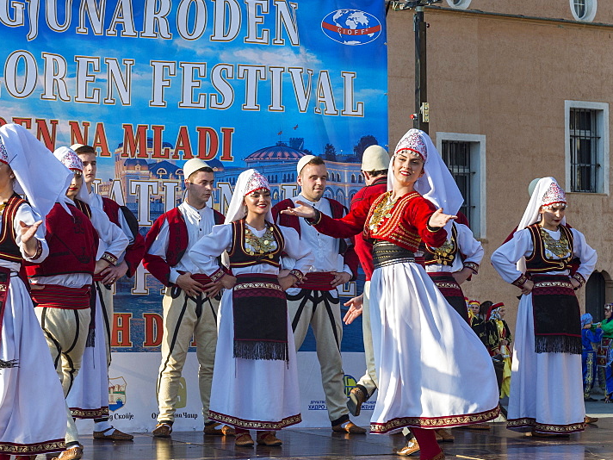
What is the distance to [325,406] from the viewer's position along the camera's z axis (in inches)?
398

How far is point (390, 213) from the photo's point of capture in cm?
668

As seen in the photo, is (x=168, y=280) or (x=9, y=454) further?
(x=168, y=280)

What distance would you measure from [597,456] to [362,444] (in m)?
1.67

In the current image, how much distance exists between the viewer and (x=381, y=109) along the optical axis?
411 inches

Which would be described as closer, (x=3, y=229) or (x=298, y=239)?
(x=3, y=229)

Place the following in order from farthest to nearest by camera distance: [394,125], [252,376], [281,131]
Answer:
[394,125], [281,131], [252,376]

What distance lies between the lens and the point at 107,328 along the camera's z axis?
8.53 m

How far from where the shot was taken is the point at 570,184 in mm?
20971

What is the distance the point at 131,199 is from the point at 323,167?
169cm

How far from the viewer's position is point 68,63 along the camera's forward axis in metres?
9.55

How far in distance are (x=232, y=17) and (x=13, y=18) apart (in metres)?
1.90

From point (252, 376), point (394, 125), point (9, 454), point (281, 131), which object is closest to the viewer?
point (9, 454)

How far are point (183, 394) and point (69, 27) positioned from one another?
10.6 ft

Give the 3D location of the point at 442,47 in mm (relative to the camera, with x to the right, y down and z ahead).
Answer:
(2326, -3106, 19576)

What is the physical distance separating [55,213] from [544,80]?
1505 cm

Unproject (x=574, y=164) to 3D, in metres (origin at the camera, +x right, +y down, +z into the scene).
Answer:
(4.93, -1.21, 21.14)

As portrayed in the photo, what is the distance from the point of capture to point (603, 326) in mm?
16646

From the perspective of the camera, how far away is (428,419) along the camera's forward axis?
637cm

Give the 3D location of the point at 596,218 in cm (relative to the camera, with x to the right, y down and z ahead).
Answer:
(531, -21, 2109)

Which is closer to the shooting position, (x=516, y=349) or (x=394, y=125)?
(x=516, y=349)

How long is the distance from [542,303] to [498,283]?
1087 centimetres

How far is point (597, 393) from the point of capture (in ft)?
53.3
